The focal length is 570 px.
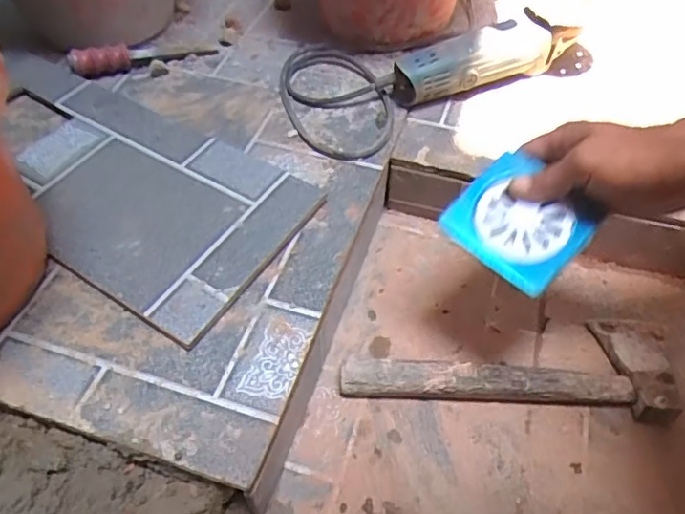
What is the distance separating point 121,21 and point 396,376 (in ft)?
1.981

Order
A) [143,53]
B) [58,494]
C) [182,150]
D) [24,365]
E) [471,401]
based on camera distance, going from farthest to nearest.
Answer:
[143,53] > [182,150] > [471,401] > [24,365] > [58,494]

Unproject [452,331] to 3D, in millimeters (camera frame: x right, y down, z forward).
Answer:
(112, 76, 584)

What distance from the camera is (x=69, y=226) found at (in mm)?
552

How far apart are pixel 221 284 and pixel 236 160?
0.159m

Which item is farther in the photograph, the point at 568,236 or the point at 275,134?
the point at 275,134

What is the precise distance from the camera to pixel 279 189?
58.0 centimetres

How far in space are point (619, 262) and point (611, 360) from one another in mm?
133

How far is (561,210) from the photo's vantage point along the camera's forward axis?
466 mm

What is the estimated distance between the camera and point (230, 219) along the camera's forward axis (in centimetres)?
55.6

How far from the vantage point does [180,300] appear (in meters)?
0.503

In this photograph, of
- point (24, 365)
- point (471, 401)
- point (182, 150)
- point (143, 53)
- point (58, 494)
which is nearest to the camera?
point (58, 494)

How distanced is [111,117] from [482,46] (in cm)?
44.3

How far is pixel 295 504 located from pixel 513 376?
227 millimetres

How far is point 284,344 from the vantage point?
0.490 m

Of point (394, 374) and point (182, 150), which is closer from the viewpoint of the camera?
point (394, 374)

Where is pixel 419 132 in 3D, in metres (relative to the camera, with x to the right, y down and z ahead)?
(0.090, -0.145, 0.661)

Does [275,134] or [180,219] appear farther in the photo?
[275,134]

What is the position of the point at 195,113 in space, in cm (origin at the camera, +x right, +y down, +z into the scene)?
(-17.7, -17.3, 68.7)

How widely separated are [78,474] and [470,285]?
410 millimetres

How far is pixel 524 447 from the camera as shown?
51.6 cm

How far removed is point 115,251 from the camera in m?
0.540

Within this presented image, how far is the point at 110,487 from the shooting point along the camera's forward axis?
43.7 cm
